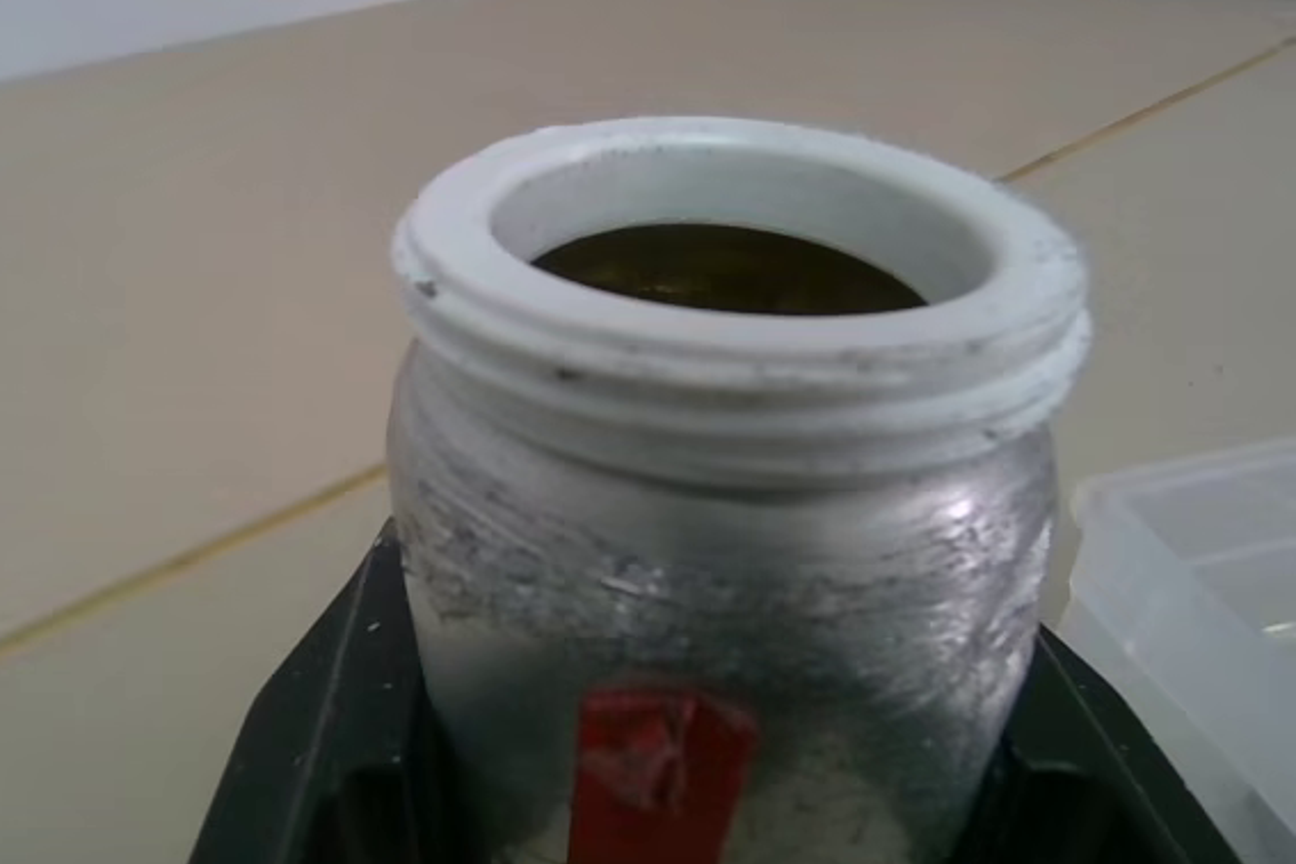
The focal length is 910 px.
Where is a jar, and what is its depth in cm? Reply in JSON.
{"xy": [776, 513], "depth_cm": 5.1}
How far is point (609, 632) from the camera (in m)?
0.054
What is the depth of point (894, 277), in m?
0.064
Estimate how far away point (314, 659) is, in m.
0.068
